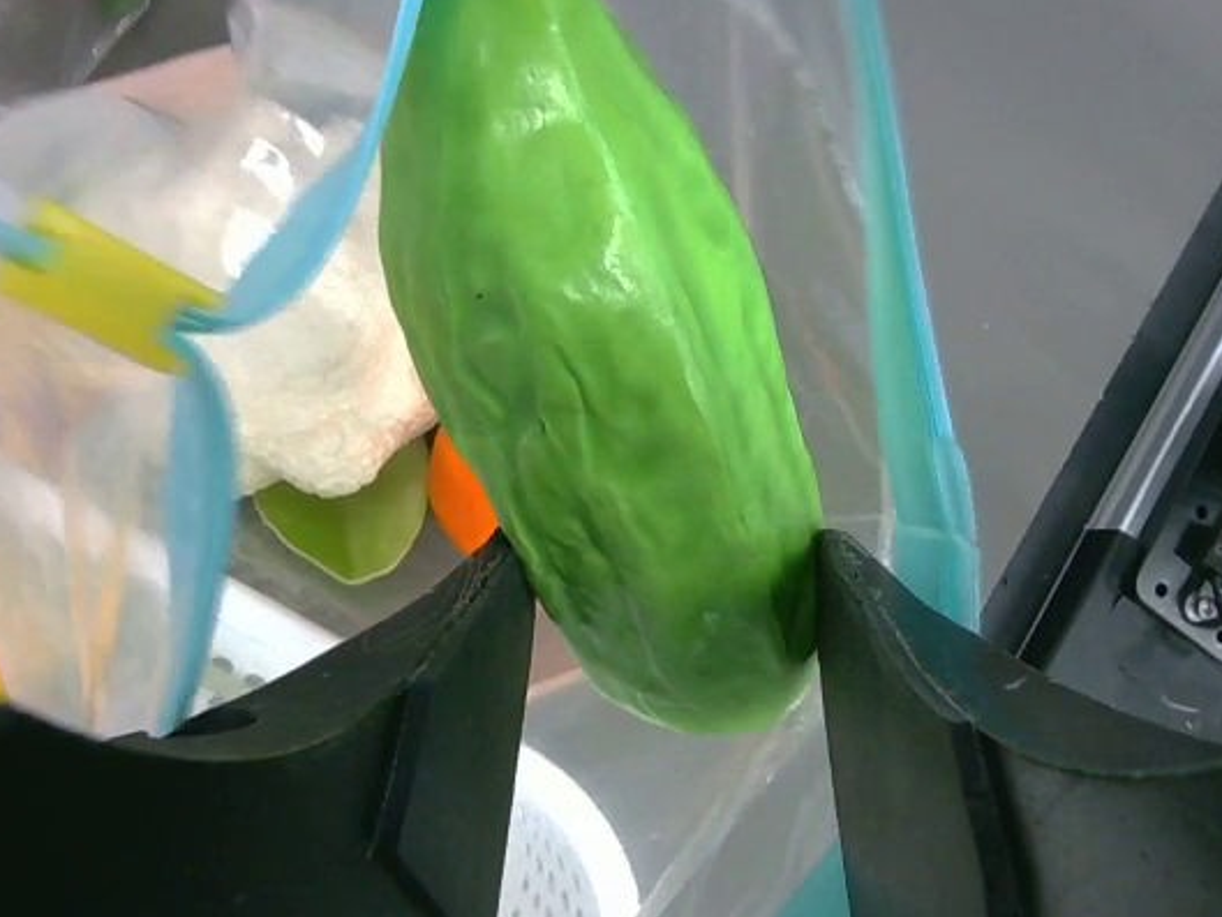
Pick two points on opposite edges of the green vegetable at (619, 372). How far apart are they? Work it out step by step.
Real span ≈ 10.6 cm
Edges: (425, 6), (793, 699)
Span in pixels = √((793 − 425)² + (699 − 6)²) = 785 px
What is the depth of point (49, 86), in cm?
26.8
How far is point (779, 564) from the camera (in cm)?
12.8
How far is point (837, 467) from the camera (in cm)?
35.7
